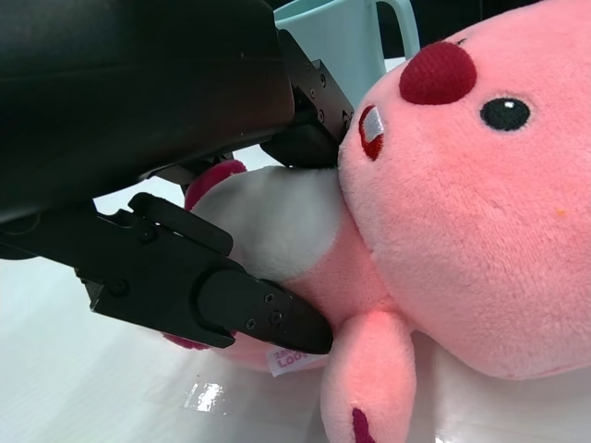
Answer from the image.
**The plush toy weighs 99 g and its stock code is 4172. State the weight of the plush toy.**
99 g

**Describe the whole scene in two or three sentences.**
A black robotic gripper holds a pink plush toy around its body, with the toy lying on its side on a shiny white surface. The toy has a dark red nose, black eyes and a pale belly. A light teal cup or mug with a handle is behind it.

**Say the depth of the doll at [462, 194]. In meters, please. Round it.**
Approx. 0.08 m

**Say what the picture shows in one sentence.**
A black gripper is grasping a pink stuffed animal on a white surface, with a pale teal mug in the background.

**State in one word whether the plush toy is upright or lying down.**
Lying

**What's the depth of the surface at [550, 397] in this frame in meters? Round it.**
Approx. 0.11 m

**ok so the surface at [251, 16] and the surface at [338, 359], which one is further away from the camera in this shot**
The surface at [338, 359]

